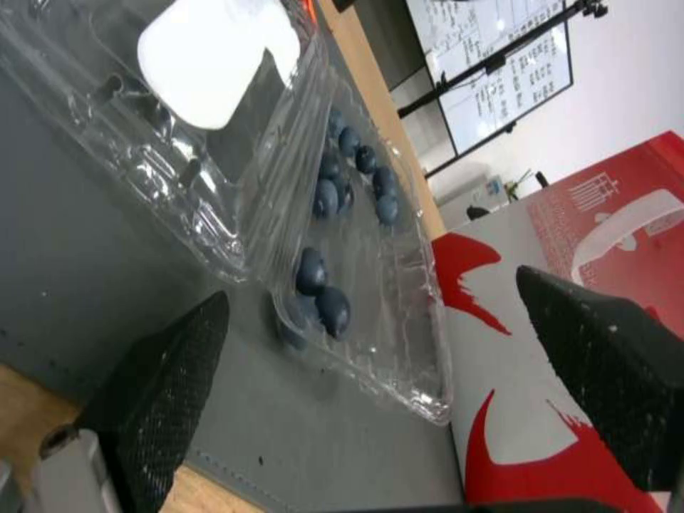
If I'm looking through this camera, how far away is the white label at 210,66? That's 0.135 meters.
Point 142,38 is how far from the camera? Somewhere near 0.117 meters.
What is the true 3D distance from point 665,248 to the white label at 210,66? Looks like 0.383 meters.
